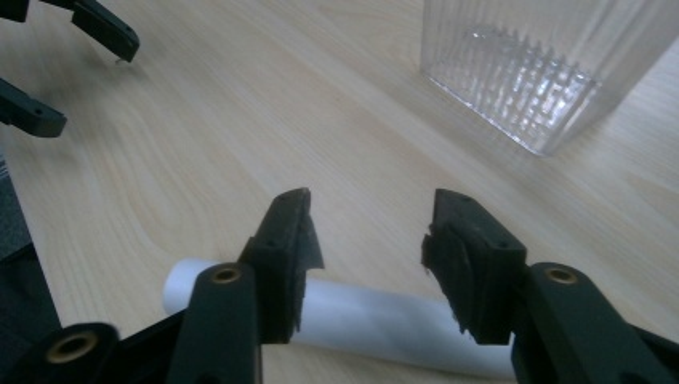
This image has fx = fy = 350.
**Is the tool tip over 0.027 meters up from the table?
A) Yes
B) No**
A) Yes

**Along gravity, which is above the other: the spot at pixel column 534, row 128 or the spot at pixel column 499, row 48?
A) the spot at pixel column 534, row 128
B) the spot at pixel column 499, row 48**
B) the spot at pixel column 499, row 48

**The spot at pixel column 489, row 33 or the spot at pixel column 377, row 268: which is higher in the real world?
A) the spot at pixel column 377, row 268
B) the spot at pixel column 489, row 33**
B) the spot at pixel column 489, row 33

